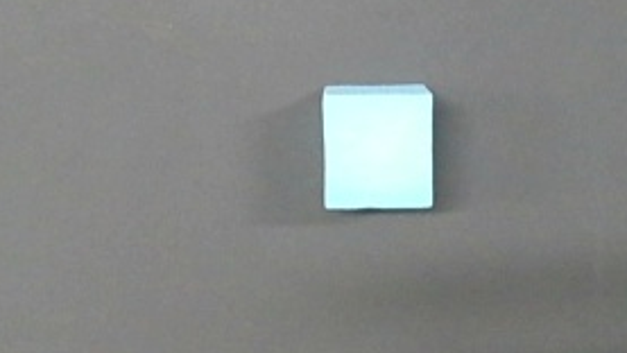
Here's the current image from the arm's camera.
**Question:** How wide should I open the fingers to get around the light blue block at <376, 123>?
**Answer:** 2 in.

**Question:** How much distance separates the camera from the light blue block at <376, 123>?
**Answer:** 18 in.

